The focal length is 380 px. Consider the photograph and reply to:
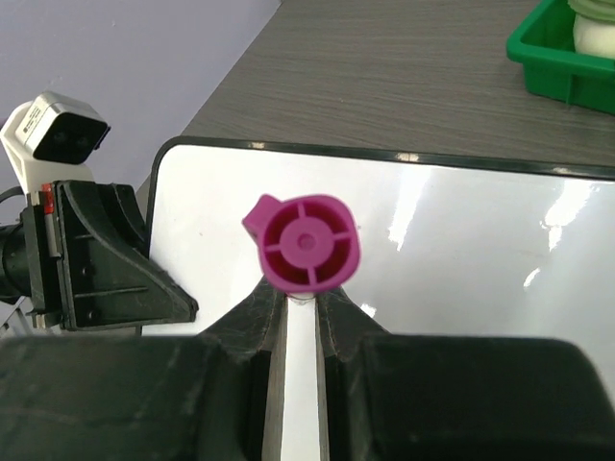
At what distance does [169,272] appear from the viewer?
258mm

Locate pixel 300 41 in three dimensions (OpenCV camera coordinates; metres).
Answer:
(-0.014, -0.307, 0.610)

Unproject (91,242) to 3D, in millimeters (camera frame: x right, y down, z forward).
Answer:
(-148, 8, 255)

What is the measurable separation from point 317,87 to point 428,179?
399 millimetres

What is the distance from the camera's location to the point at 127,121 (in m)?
0.65

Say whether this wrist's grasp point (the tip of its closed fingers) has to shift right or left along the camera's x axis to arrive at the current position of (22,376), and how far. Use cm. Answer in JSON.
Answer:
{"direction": "left", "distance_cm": 2.2}

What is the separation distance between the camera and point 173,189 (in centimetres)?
25.6

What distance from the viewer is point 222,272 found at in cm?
23.8

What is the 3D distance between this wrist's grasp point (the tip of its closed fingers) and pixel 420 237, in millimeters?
66

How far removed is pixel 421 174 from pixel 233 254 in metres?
0.12

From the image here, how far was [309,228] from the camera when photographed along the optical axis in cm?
6.6

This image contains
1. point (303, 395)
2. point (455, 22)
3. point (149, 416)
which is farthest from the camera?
point (455, 22)

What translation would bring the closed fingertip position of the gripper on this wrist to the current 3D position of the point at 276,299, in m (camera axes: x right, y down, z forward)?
(-0.006, 0.001, -0.044)

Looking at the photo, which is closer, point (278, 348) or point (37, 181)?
point (278, 348)

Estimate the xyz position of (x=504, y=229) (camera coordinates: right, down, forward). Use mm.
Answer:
(85, 0, 163)

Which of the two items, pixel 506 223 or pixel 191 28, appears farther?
pixel 191 28

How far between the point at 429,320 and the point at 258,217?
0.14 m

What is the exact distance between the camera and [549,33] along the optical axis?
1.125 feet

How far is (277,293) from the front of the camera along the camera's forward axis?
109 millimetres

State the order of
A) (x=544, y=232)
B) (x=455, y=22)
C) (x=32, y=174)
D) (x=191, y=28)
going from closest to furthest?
(x=544, y=232) < (x=32, y=174) < (x=455, y=22) < (x=191, y=28)

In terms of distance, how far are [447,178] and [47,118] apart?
0.820 ft

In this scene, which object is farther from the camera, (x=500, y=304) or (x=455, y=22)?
(x=455, y=22)

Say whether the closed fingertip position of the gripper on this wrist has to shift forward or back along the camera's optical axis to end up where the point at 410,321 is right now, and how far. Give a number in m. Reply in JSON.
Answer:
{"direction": "forward", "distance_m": 0.035}

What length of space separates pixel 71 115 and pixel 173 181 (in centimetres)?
8.1

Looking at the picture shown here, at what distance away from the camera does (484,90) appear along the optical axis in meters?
0.40

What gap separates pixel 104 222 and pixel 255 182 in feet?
0.38

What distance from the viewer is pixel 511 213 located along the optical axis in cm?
16.1
